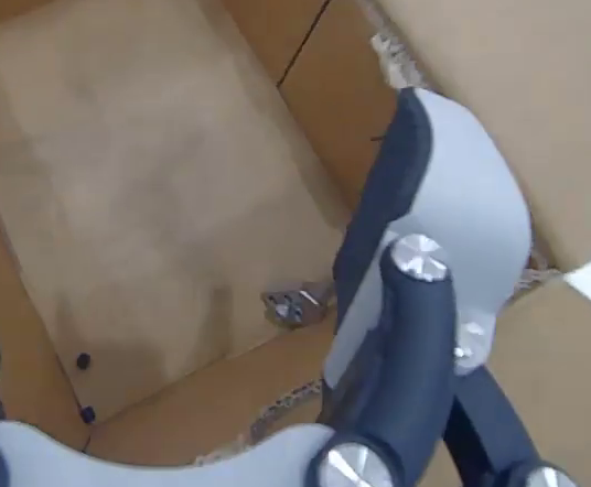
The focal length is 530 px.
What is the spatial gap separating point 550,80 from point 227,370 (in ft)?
0.750

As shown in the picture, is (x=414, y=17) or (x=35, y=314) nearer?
(x=414, y=17)

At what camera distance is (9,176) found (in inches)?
12.98

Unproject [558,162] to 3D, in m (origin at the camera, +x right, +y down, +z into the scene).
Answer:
(0.106, -0.033, 0.232)

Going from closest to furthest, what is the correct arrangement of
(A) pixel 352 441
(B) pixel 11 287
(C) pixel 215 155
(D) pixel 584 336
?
1. (A) pixel 352 441
2. (D) pixel 584 336
3. (B) pixel 11 287
4. (C) pixel 215 155

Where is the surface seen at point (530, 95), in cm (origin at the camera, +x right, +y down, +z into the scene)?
(9.7, -6.1, 23.0)

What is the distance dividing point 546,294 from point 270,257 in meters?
0.176

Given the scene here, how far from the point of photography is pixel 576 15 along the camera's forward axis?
8.73 inches

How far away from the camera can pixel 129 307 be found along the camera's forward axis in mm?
346

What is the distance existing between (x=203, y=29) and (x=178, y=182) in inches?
4.65

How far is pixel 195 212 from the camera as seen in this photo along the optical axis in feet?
1.177

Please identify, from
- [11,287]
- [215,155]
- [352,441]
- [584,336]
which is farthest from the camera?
[215,155]

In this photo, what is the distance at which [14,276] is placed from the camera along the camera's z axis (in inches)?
12.42

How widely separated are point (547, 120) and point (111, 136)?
26.0cm

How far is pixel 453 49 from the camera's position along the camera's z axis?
231 mm

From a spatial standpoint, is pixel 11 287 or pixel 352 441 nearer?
pixel 352 441

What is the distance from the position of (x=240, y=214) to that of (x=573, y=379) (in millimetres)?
211

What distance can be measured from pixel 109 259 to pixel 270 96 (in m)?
0.162

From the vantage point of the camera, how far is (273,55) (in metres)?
0.350

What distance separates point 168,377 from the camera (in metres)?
0.351

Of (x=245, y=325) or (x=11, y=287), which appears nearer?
(x=11, y=287)

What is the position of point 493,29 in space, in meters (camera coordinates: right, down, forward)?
(0.085, -0.090, 0.227)

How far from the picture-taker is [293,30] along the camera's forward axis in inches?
12.02
